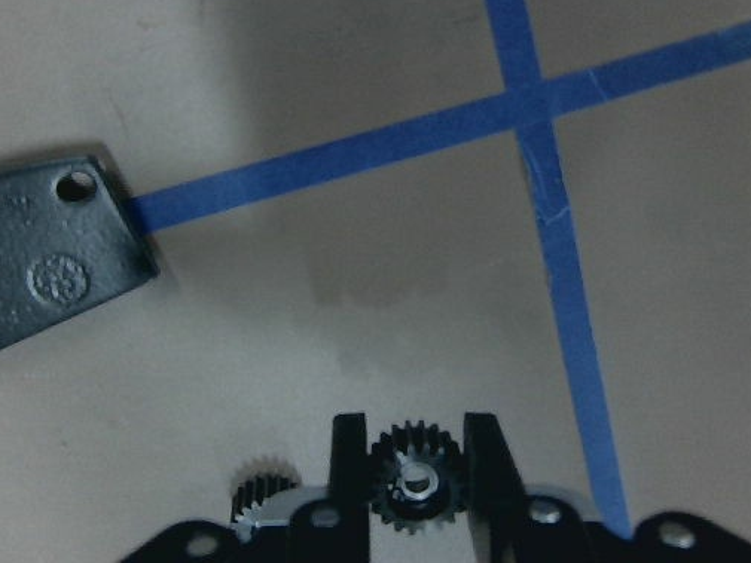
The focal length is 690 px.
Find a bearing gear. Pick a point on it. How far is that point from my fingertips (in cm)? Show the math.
Where the fingertips would meet: pixel (414, 456), depth: about 16.0 cm
Bearing gear: pixel (418, 470), depth: about 15.1 cm
Forward = object depth - fingertip depth = 15.1 - 16.0 = -0.9 cm
Right of the fingertips: about 0.0 cm
Down from the fingertips: about 0.0 cm
Total distance = sqrt(forward^2 + right^2 + down^2) = sqrt((-0.9)^2 + 0.0^2 + 0.0^2) = 0.9 cm
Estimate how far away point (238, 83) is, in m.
0.172
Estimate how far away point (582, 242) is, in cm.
19.3
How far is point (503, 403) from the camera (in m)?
0.204
